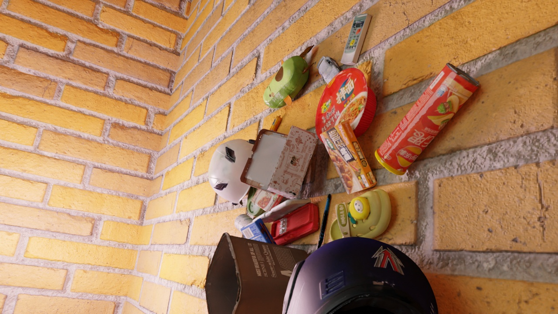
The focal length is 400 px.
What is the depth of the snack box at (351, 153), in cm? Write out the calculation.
Endpoints: (334, 126), (364, 189)
Real span ≈ 15.7 cm
Apparent span = sqrt((364 - 334)^2 + (189 - 126)^2) = 70 px
Distance = focal length * real span / apparent span = 400 * 15.7 / 70 = 89.7 cm
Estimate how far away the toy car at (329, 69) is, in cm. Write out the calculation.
Endpoints: (319, 59), (335, 75)
Real span ≈ 6.3 cm
Apparent span = sqrt((335 - 319)^2 + (75 - 59)^2) = 23 px
Distance = focal length * real span / apparent span = 400 * 6.3 / 23 = 109.6 cm
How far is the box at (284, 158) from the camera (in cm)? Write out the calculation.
Endpoints: (292, 126), (269, 191)
Real span ≈ 19.3 cm
Apparent span = sqrt((292 - 269)^2 + (191 - 126)^2) = 69 px
Distance = focal length * real span / apparent span = 400 * 19.3 / 69 = 111.9 cm
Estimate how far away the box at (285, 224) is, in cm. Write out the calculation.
Endpoints: (268, 229), (318, 206)
Real span ≈ 14.6 cm
Apparent span = sqrt((318 - 268)^2 + (229 - 206)^2) = 55 px
Distance = focal length * real span / apparent span = 400 * 14.6 / 55 = 106.2 cm
